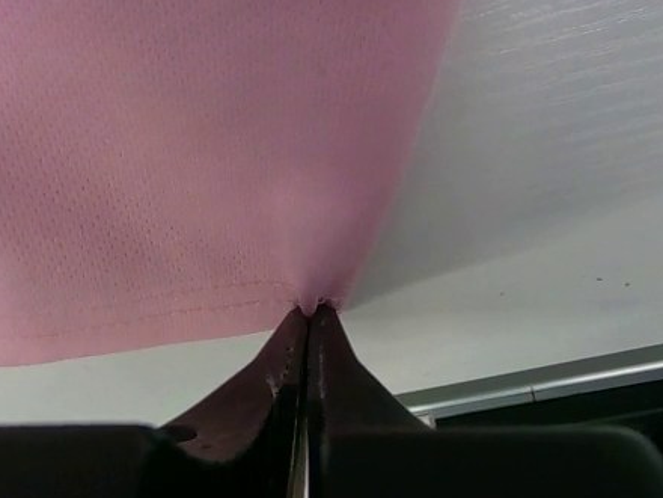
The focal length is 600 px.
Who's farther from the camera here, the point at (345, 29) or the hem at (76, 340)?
hem at (76, 340)
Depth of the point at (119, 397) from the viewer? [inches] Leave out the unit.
7.1
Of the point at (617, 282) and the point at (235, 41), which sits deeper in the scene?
point at (617, 282)
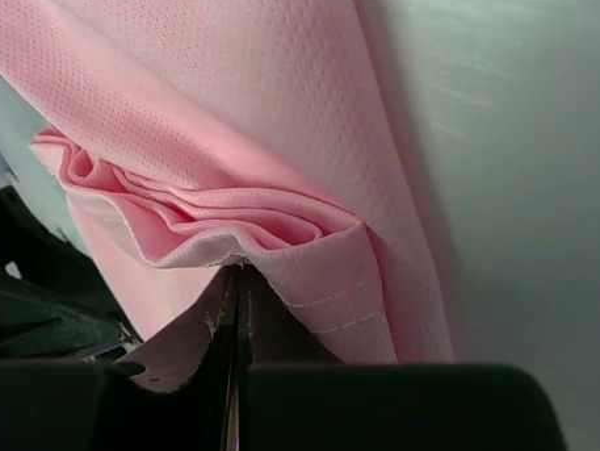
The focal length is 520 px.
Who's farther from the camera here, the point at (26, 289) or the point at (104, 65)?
point at (26, 289)
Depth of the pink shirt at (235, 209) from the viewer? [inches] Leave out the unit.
4.8
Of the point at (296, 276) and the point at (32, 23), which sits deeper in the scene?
point at (32, 23)
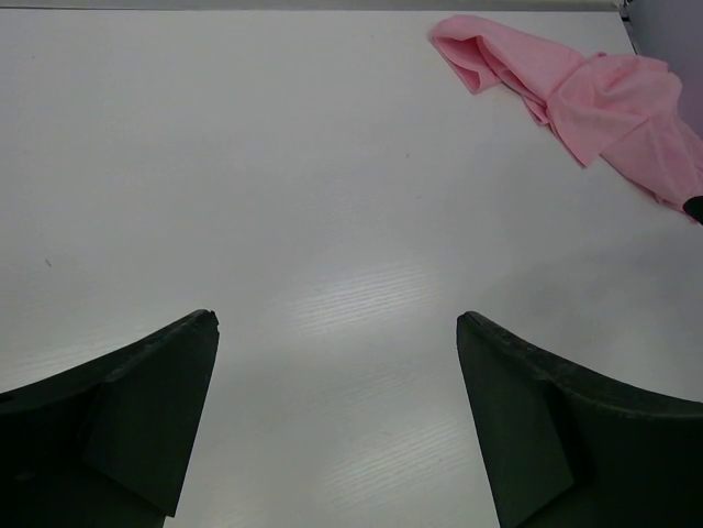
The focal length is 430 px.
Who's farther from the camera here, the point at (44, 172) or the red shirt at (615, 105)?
red shirt at (615, 105)
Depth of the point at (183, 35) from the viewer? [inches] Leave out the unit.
17.2
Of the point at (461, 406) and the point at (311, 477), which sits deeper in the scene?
point at (461, 406)
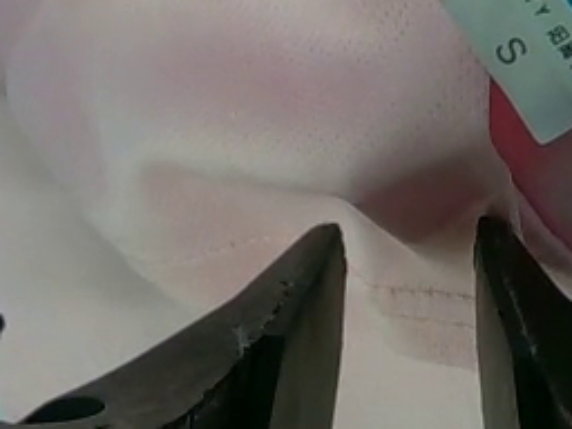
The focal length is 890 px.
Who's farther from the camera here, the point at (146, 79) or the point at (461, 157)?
point at (146, 79)
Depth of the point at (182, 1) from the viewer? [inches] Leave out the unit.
6.0
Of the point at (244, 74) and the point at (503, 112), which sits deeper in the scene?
point at (244, 74)
